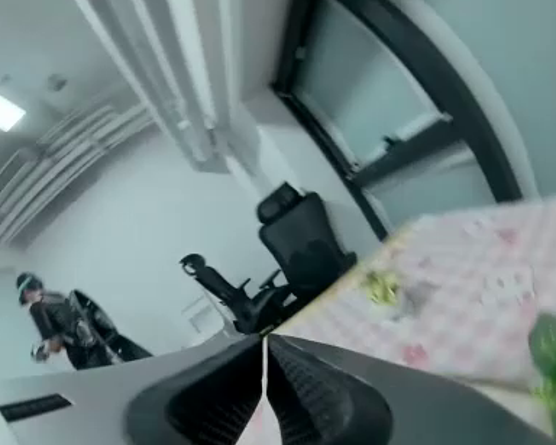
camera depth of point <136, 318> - 2.09 m.
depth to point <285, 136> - 1.43 m.
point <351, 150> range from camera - 1.36 m.
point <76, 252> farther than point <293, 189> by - 0.68 m.
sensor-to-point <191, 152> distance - 1.99 m.
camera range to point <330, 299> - 0.52 m.
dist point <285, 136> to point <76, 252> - 2.70 m.
